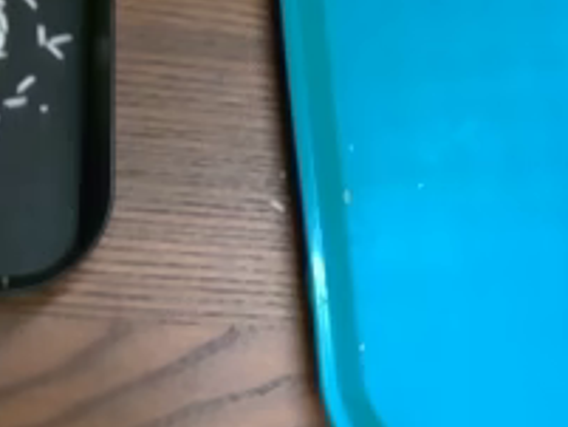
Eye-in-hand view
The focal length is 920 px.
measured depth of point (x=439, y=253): 11 inches.
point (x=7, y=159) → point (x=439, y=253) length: 5 inches.
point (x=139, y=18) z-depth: 11 inches.
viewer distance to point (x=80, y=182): 11 inches.
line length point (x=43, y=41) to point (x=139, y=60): 1 inch.
